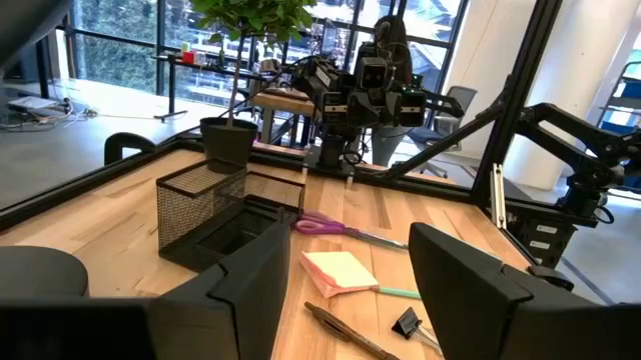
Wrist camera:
Does dragging the organizer at (223, 203) rightward take it away from the middle of the image?
a. no
b. yes
-> a. no
In a selfie-style mirrored version of this photo, is the organizer at (223, 203) on the left side?
a. no
b. yes
-> a. no
